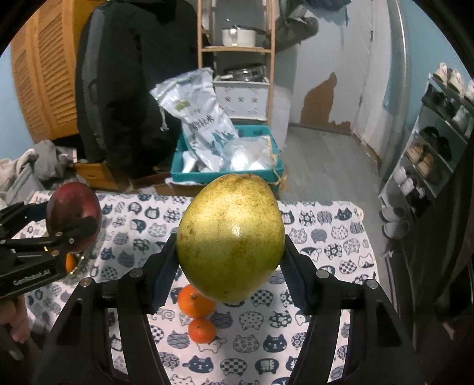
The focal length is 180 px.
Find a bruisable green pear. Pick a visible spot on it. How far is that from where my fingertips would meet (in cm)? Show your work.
Where the fingertips would meet: at (230, 242), depth: about 12.9 cm
Bruisable green pear: at (231, 237), depth: about 8.1 cm
Ahead = object depth - fingertip depth = 8.1 - 12.9 = -4.8 cm
Right of the fingertips: about 0.0 cm
Down from the fingertips: about -1.6 cm
Total distance = sqrt(ahead^2 + right^2 + down^2) = sqrt((-4.8)^2 + 0.0^2 + (-1.6)^2) = 5.1 cm
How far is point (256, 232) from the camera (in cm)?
8.2
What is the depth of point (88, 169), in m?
0.837
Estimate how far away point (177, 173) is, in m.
0.536
